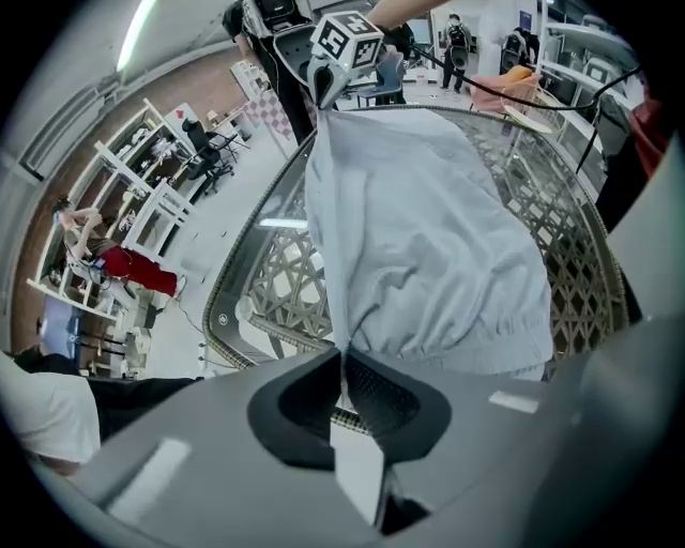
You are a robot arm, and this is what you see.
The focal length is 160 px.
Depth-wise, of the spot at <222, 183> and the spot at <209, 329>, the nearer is the spot at <209, 329>.
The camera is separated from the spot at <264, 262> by 21.4 cm.
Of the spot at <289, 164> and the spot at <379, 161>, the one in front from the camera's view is the spot at <379, 161>.
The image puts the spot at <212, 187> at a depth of 206.0 cm.
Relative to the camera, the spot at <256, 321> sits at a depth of 18.0 cm.
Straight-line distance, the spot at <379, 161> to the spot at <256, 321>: 28.5 cm.
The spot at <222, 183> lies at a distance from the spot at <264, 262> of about 310.1 cm.
